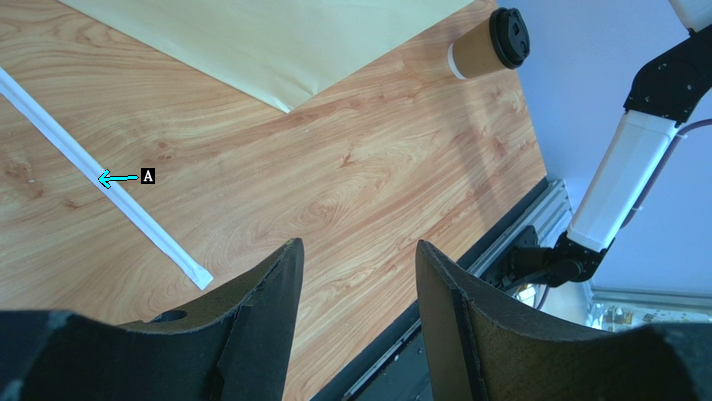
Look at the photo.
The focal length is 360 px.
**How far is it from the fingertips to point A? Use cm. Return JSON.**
{"estimate_cm": 23.4}

